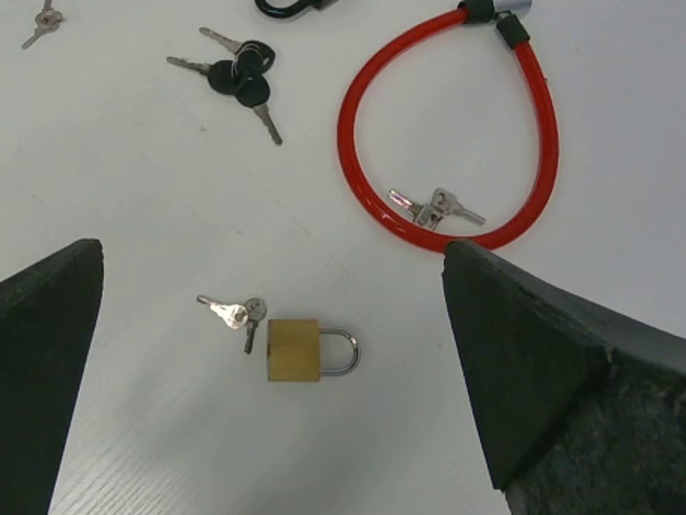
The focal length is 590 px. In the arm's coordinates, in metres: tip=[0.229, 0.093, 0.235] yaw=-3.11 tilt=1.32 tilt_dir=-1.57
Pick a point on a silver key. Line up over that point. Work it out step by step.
Silver key: at (256, 306)
Going straight down, the gripper lands at: (232, 373)
Error right in the image ≈ 0.014 m
Error up in the image ≈ 0.042 m
Image right, in the arm's axes = (cos(yaw), sin(yaw)) = (cos(-3.11), sin(-3.11)) = (-1.000, -0.032)
Image up, in the arm's axes = (-sin(yaw), cos(yaw)) = (0.032, -1.000)
Move = error right * image right + error up * image up = 0.014 * (-1.000, -0.032) + 0.042 * (0.032, -1.000) = (-0.013, -0.042) m
Target = tip + move = (0.229, 0.093) + (-0.013, -0.042) = (0.216, 0.051) m
Length of the move = sqrt((-0.013)^2 + (-0.042)^2) = 0.044 m
Lined up before the move (within 0.02 m)? 0.044 >= 0.02, so no
